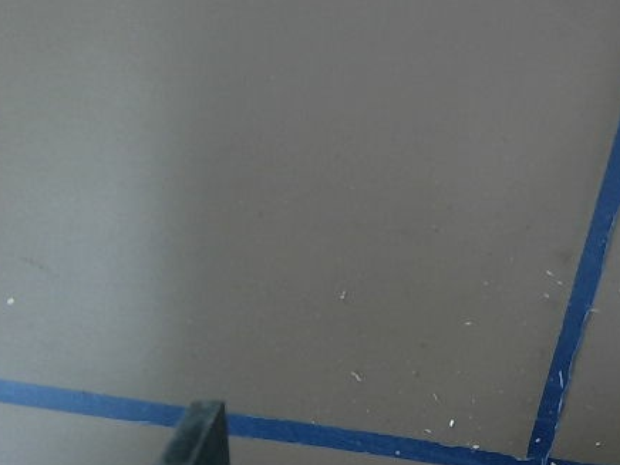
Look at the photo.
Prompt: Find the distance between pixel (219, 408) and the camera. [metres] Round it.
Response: Roughly 0.14m

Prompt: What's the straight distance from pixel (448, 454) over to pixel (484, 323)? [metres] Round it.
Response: Roughly 0.06m

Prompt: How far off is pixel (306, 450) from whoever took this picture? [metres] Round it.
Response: Roughly 0.27m

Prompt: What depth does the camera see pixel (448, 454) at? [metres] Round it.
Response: Roughly 0.27m

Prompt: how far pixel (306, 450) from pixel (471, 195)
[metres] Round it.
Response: Roughly 0.12m

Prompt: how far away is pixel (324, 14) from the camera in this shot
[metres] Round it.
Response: Roughly 0.24m

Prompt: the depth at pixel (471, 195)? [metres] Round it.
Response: Roughly 0.25m

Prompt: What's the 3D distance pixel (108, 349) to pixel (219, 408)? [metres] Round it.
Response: Roughly 0.14m

